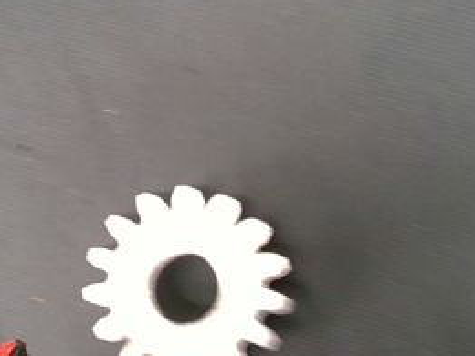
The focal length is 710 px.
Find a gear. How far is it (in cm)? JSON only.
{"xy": [196, 225], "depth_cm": 14.2}
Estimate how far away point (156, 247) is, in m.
0.143
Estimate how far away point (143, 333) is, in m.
0.144
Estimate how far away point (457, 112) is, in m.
0.157
